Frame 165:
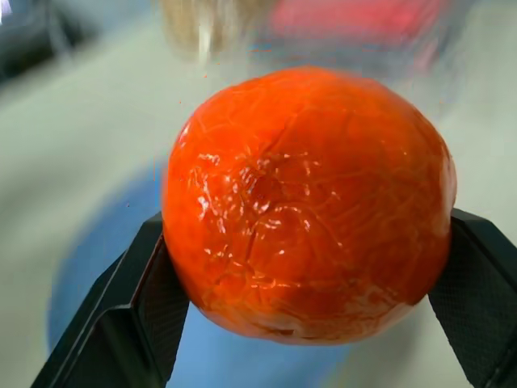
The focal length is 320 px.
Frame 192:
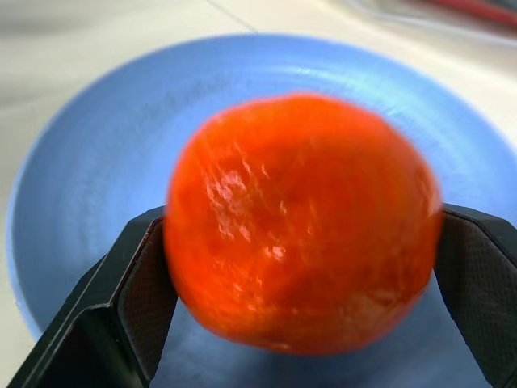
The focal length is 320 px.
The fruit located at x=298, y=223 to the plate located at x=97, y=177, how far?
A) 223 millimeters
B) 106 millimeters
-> B)
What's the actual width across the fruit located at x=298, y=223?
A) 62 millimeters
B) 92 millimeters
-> A)
